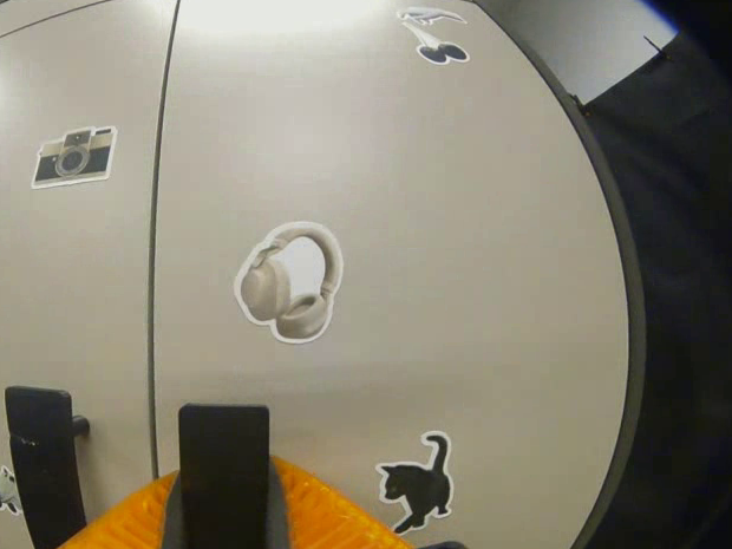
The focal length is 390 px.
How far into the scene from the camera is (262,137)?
0.165 m

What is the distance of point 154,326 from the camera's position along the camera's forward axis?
13.6cm

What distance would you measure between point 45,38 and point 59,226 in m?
0.206

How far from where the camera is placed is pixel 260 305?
0.147m

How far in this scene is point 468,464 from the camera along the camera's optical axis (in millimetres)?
151

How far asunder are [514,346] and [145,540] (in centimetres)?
16.7

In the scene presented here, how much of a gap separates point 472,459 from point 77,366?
18.6 centimetres

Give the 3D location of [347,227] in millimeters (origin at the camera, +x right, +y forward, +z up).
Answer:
(-7, 163, 23)

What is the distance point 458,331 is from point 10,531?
10.40 inches

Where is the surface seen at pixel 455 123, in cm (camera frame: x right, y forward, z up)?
(5.6, 19.2, 9.1)

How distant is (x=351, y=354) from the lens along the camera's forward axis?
0.151 m

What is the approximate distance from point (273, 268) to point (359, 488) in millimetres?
112

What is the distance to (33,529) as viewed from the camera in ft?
0.225

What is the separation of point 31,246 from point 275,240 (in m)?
0.119

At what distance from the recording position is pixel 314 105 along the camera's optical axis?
0.176 metres

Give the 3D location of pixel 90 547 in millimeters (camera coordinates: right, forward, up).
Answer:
(-59, 51, -79)

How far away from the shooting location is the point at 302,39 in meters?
0.190

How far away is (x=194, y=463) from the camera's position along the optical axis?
9.4cm
